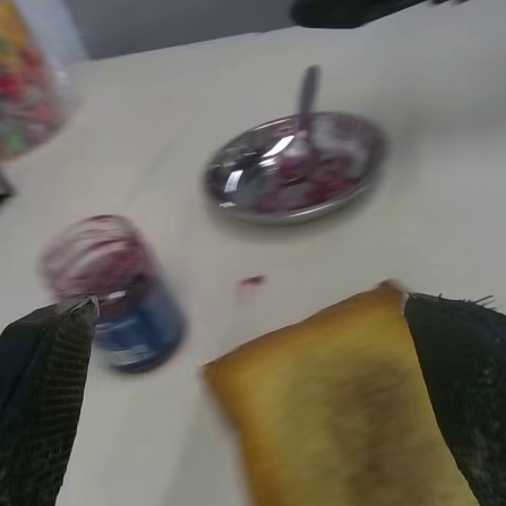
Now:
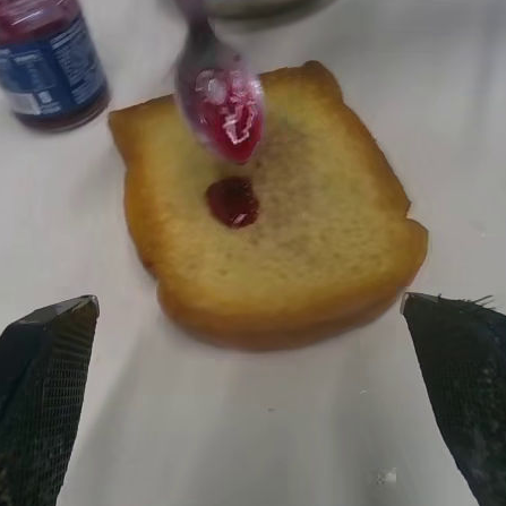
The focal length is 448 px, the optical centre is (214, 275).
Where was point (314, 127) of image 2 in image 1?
[410, 363]
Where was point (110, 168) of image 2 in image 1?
[207, 411]
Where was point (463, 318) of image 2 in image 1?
on the gripper
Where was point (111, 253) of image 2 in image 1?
out of view
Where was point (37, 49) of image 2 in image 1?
[129, 315]
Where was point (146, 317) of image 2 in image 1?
out of view
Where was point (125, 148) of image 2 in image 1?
[226, 405]
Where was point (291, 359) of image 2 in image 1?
out of view
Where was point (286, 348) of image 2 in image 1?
out of view
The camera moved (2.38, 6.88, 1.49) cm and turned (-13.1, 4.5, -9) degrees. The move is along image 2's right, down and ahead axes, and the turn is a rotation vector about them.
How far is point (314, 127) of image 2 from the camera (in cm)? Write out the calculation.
Same point in image 1: (410, 363)
Lens distortion: small
Without the rotation = (410, 363) rotated by (13.1, -4.5, 9) degrees = (358, 284)
Parallax in y = 284 - 127 = 157 px
Pixels from centre = 284 - 275 = 9 px
Depth = (focal length * move down - pixels from centre * move ahead) / parallax = (448 * 6.88 - 9 * 1.49) / 157 = (3082.24 - 13.41) / 157 = 3068.83 / 157 = 19.5 cm
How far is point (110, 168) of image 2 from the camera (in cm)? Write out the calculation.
Same point in image 1: (207, 411)
Lens distortion: small
Without the rotation = (207, 411) rotated by (13.1, -4.5, 9) degrees = (160, 300)
Parallax in y = 300 - 168 = 132 px
Pixels from centre = 300 - 275 = 25 px
Depth = (focal length * move down - pixels from centre * move ahead) / parallax = (448 * 6.88 - 25 * 1.49) / 132 = (3082.24 - 37.25) / 132 = 3044.99 / 132 = 23.1 cm
